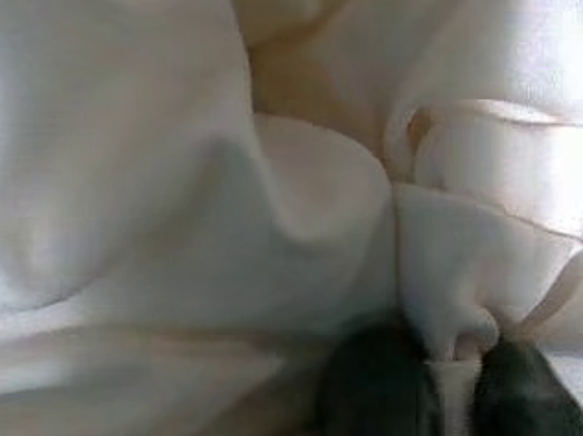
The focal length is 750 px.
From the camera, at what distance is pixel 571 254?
83 millimetres

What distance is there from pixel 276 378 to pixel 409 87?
0.036 metres

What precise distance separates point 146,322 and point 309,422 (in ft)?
0.076

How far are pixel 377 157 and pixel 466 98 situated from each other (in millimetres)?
12

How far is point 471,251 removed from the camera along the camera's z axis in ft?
0.265

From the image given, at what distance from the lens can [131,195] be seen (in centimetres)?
6.8

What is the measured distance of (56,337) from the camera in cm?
8.0

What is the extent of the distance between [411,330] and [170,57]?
3.8 cm

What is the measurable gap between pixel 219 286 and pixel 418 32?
0.036 m

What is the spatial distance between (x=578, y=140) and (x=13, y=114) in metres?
0.059

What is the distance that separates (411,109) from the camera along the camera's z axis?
0.086 m

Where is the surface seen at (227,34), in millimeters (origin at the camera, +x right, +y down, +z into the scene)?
(-6, -18, 75)

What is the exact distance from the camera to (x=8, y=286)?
0.075 metres

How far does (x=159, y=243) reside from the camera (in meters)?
0.075

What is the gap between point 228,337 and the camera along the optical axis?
0.084 metres

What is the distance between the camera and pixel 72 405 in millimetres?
81

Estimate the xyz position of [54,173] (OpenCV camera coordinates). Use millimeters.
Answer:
(-20, -4, 67)

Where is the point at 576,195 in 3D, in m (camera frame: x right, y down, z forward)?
(0.033, -0.003, 0.084)
